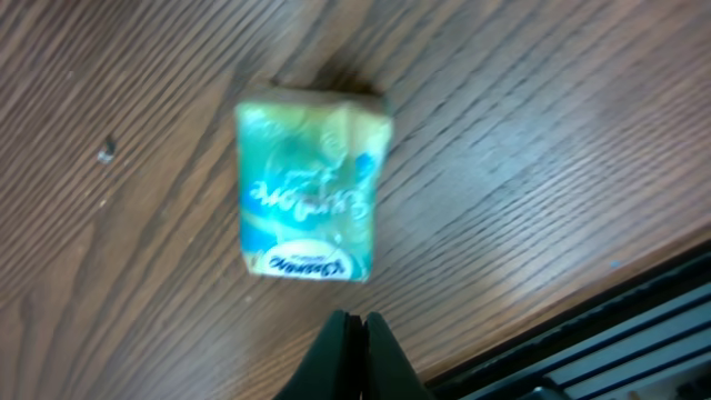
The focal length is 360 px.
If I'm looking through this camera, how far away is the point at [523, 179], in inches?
~6.1 inches
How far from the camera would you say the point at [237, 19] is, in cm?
~12.4 centimetres
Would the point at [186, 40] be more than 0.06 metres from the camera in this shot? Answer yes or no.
yes
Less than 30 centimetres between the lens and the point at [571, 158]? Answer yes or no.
yes
